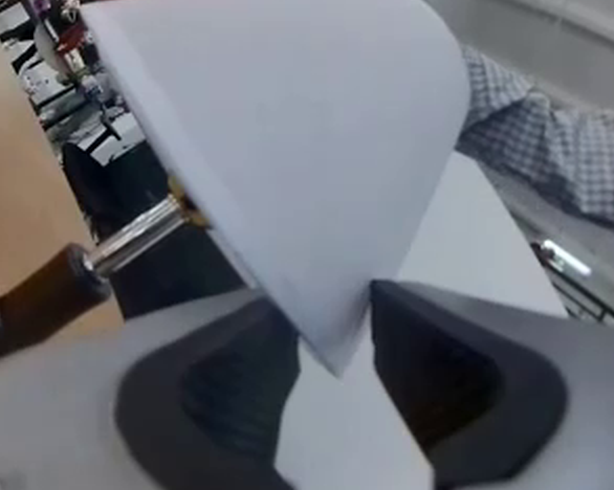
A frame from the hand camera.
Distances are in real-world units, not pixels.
direct distance pixel x=512, y=38–pixel x=86, y=239: 534.5 cm.
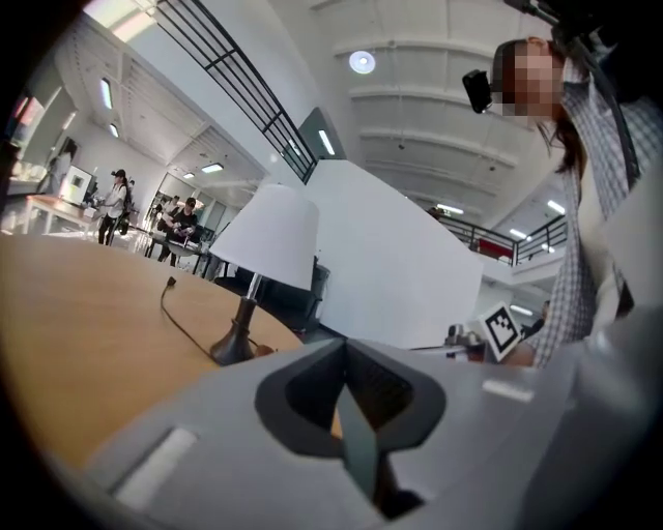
direct distance pixel x=425, y=282–pixel x=326, y=321: 165.4 cm.
